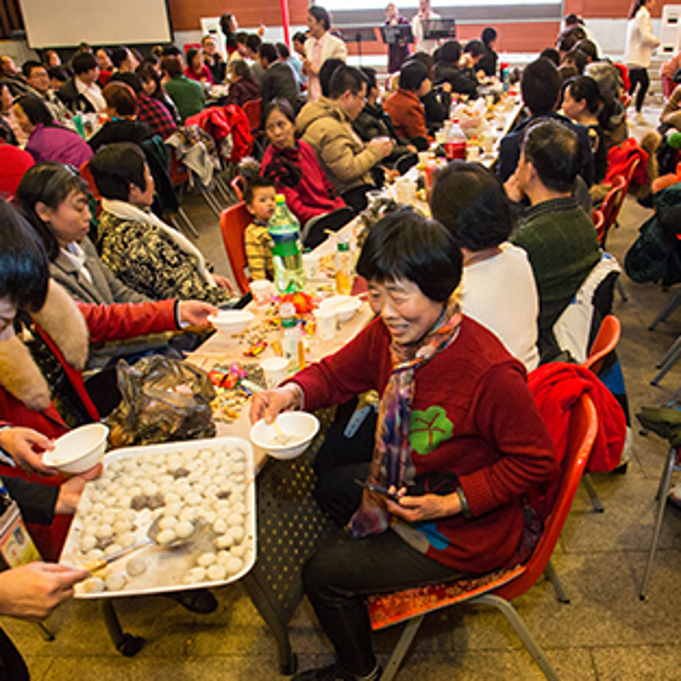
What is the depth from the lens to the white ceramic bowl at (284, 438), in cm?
184.4
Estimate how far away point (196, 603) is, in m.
2.533
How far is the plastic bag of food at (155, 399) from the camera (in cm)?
196.5
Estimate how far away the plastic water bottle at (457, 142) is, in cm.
539.5
